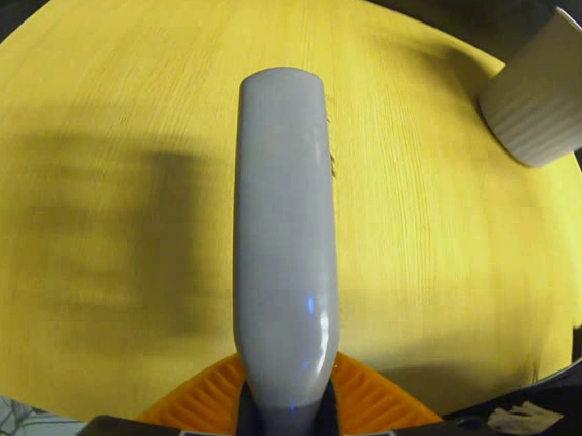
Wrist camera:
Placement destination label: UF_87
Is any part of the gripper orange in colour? Yes, it is.
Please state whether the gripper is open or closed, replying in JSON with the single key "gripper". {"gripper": "closed"}
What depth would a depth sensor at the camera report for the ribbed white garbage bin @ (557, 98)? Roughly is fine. Around 30cm.
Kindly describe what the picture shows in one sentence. A gripper with orange fingers holds a long, smooth grey object above a yellow wooden surface, with a pale ribbed container standing near the upper right.
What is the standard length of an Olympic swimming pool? An Olympic swimming pool is 50 metres long.
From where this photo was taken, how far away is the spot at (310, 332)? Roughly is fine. Around 10cm.
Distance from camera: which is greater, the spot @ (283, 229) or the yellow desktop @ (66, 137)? The yellow desktop.
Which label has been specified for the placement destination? UF_87
